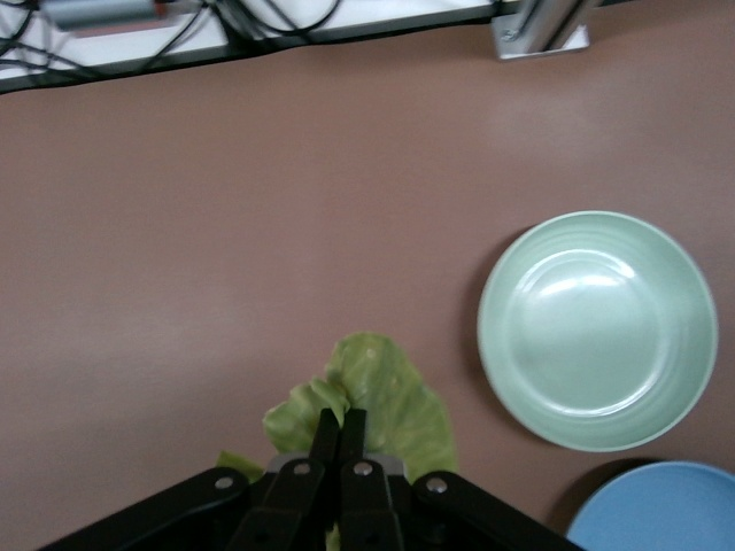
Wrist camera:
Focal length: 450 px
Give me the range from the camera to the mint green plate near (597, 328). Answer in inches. 15.0 inches
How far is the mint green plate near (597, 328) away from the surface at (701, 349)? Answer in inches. 3.3 inches
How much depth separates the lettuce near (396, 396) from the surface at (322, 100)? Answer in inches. 9.5 inches
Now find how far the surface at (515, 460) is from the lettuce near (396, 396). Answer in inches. 10.7 inches
